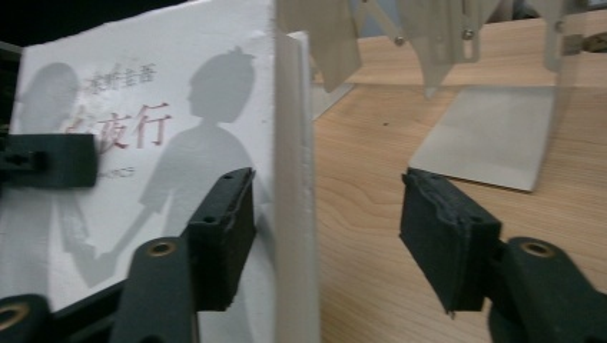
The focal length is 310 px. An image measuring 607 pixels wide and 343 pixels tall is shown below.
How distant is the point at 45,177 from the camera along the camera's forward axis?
0.13 metres

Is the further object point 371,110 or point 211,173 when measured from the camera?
point 371,110

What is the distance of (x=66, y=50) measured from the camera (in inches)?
7.12

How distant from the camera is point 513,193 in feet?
0.64

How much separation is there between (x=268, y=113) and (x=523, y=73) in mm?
285

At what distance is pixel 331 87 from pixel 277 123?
243mm

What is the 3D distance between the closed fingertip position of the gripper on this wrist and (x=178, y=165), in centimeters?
7.0

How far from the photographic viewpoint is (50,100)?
0.18m

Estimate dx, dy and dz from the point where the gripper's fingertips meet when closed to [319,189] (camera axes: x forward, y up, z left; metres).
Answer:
(0.151, -0.009, -0.006)

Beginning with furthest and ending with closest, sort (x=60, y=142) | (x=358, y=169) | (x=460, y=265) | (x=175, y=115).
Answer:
(x=358, y=169)
(x=175, y=115)
(x=60, y=142)
(x=460, y=265)

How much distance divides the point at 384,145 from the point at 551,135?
119mm

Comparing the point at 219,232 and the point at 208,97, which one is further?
the point at 208,97

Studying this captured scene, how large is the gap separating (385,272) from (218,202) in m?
0.14

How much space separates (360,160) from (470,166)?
0.287 feet

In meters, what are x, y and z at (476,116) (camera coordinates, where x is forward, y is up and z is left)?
(0.262, 0.046, -0.146)

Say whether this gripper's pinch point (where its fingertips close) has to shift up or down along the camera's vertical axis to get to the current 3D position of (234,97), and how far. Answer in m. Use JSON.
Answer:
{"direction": "up", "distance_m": 0.039}

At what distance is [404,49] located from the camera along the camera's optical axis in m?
0.44

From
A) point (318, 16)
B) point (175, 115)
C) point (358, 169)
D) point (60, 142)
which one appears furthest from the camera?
point (318, 16)

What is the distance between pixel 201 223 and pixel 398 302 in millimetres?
137

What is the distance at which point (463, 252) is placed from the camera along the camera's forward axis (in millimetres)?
66

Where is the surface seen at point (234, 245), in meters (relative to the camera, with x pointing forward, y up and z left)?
(0.076, -0.018, 0.017)

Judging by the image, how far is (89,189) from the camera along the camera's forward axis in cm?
15.2

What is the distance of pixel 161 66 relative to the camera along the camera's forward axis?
0.526 ft

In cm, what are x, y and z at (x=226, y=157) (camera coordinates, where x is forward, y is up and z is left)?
(12.6, 0.5, 3.1)

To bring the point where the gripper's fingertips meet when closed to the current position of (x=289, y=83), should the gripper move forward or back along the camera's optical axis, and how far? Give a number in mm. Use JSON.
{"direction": "forward", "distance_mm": 31}

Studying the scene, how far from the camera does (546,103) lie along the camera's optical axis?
24.4 cm

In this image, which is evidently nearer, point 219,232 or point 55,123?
point 219,232
